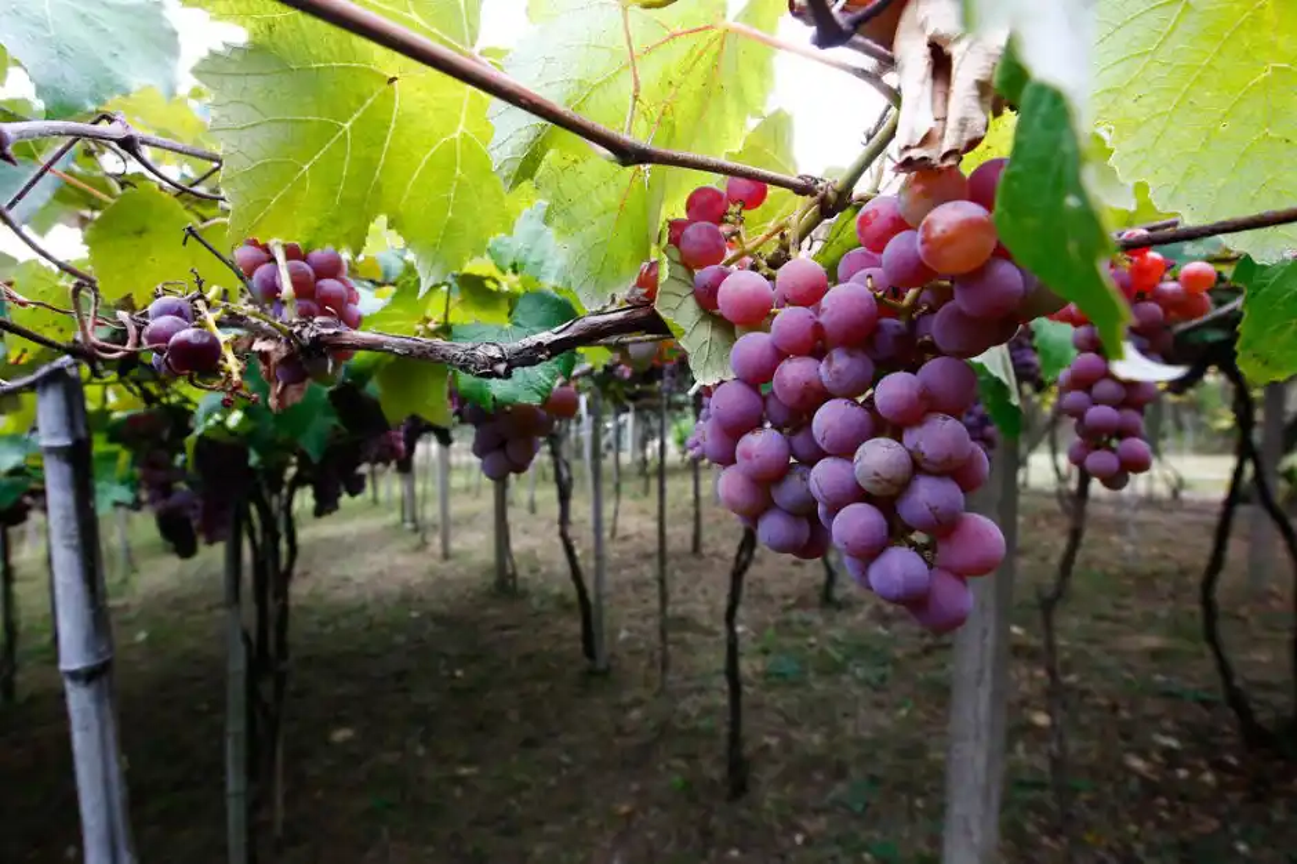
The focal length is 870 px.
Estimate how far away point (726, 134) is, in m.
0.515
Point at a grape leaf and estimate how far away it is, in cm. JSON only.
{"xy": [1058, 214], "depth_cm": 24.4}
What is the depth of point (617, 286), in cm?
53.1
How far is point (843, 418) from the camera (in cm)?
39.3
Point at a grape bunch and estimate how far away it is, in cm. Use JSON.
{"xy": [180, 338], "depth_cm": 54.4}
